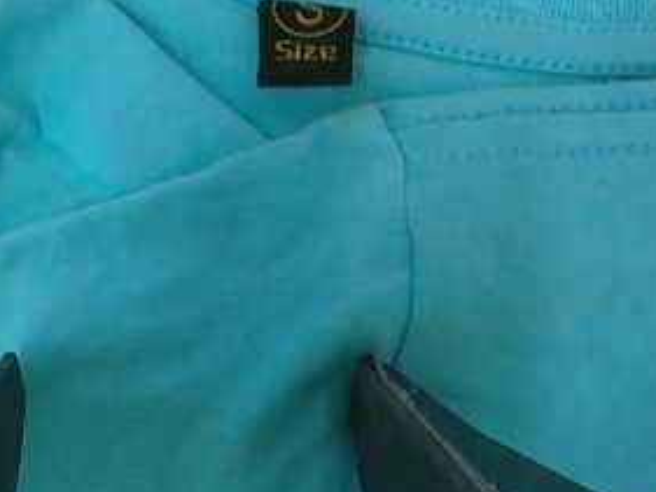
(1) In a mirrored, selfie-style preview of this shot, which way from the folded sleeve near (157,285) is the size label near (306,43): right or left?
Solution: left
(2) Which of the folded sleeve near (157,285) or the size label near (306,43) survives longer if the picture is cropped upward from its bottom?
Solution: the size label
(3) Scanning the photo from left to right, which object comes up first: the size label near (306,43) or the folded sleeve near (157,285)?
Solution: the folded sleeve
